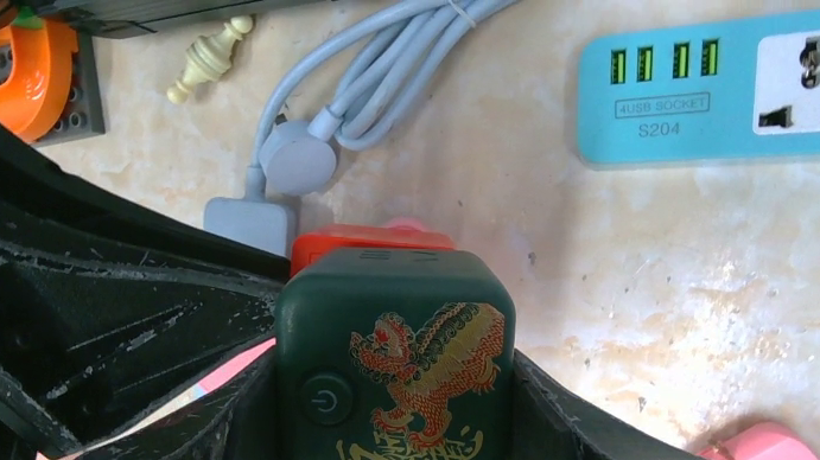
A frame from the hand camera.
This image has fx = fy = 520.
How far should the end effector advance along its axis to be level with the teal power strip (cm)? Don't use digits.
Nine centimetres.

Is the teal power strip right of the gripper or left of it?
Right.

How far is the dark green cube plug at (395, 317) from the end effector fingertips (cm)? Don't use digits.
Four centimetres.

